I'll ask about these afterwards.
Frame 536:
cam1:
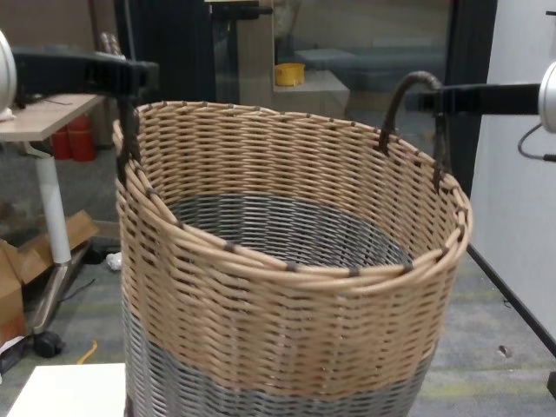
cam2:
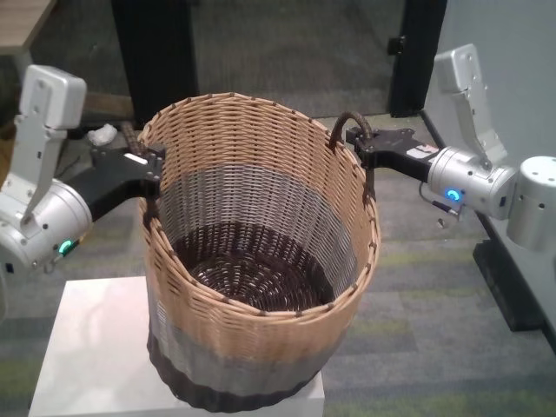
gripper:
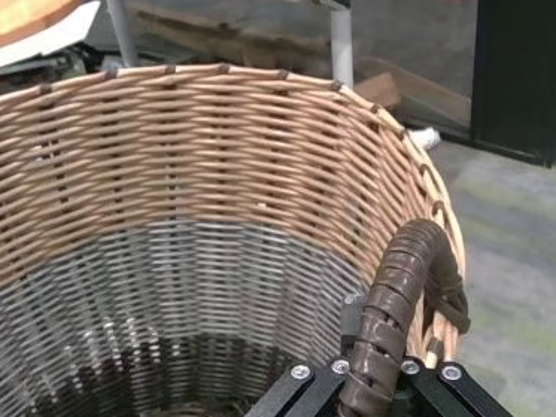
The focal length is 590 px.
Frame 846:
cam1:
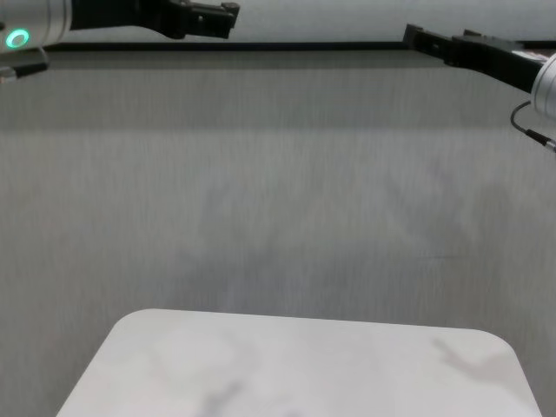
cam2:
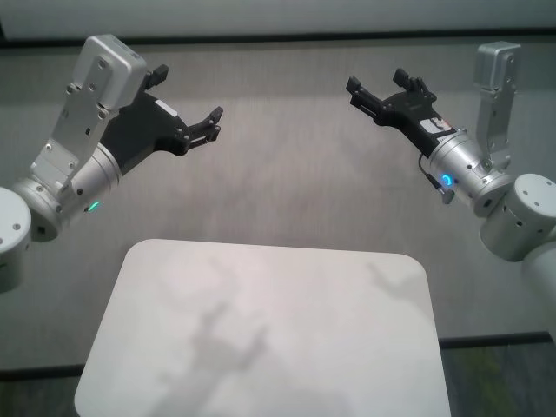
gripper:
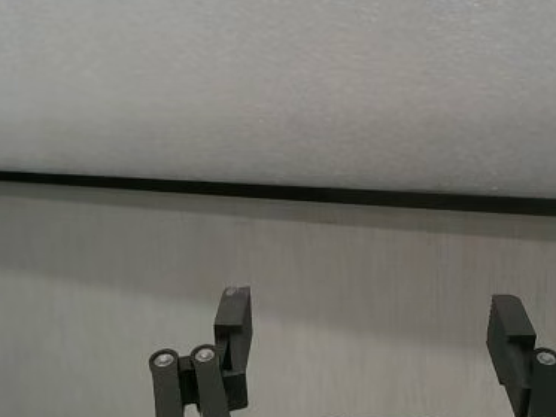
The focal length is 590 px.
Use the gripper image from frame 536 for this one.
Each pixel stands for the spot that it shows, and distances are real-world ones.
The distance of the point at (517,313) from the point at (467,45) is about 1.0 metres.
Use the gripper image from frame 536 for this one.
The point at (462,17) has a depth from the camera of 1.9 metres.
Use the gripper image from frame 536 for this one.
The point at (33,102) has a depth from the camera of 0.4 metres.
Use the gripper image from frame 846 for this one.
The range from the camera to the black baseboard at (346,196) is 0.4 metres.
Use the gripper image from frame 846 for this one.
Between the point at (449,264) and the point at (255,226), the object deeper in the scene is the point at (255,226).
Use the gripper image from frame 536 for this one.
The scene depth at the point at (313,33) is 2.4 metres.
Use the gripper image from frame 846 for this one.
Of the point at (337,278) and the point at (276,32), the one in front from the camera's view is the point at (276,32).
